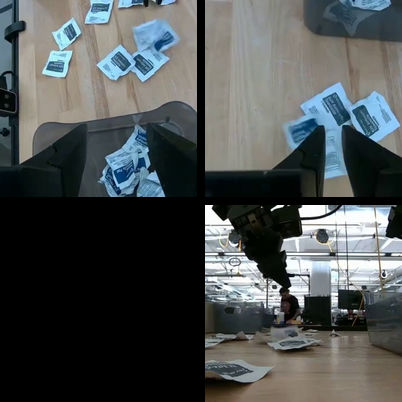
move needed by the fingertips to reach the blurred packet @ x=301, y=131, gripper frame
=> 2.6 centimeters to the left / 4.2 centimeters down / 7.3 centimeters forward.
